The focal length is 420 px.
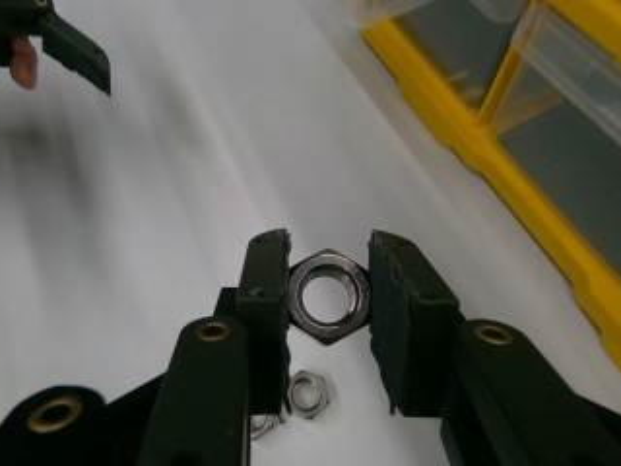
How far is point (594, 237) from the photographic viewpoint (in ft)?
0.70

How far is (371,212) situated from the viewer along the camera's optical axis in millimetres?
261

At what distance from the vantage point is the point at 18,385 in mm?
220

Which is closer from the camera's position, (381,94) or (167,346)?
(167,346)

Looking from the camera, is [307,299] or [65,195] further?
[65,195]

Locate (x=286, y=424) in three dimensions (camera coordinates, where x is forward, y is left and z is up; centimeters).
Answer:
(20.9, 1.2, -9.5)

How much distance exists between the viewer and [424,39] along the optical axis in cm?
27.6

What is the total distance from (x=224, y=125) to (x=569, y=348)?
0.25 meters

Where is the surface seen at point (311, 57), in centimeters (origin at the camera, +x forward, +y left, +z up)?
(32.1, 0.0, 13.4)

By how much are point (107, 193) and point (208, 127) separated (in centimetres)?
8.2

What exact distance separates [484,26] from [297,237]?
15.1 cm

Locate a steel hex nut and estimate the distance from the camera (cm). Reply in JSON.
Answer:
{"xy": [326, 296], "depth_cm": 23.8}

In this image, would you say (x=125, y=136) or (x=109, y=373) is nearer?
(x=109, y=373)

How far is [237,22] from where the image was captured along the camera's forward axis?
0.34m

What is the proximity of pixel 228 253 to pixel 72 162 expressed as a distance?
0.14 metres

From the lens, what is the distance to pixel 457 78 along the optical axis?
26.1 cm

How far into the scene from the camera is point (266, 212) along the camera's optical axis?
263 millimetres

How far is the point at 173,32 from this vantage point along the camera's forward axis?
1.111ft
